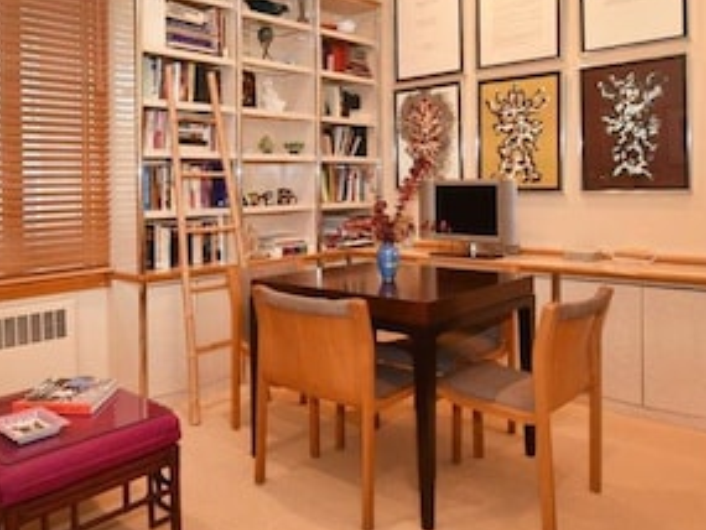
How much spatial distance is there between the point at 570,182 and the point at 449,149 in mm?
840

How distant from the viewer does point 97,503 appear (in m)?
2.46

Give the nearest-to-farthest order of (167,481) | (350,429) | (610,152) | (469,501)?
(167,481)
(469,501)
(350,429)
(610,152)

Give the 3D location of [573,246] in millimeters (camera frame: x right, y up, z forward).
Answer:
(1297, 149, 4144)

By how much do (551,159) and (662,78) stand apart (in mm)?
751

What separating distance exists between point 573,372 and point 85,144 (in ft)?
8.32

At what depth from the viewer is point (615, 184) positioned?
12.8 feet

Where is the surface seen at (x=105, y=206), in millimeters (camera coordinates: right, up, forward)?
(-1394, 327, 3370)

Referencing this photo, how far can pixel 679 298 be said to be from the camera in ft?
11.3

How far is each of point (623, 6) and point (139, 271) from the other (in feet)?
10.2

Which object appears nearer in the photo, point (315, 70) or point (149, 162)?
point (149, 162)

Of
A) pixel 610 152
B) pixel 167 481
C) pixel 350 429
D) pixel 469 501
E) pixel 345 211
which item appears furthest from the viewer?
pixel 345 211

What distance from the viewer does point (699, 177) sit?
3.67 meters

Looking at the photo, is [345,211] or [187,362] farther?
[345,211]

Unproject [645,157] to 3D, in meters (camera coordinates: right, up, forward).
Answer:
(1.59, 0.64, 3.80)

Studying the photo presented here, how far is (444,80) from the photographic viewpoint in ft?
14.7

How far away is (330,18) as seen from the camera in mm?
4693

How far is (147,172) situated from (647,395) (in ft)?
9.34

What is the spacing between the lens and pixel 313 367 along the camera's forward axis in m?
2.53

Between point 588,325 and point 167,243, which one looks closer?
point 588,325

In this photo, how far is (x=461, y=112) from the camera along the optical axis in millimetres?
4440

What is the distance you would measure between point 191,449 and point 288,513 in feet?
2.34

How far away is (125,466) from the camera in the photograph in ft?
6.62
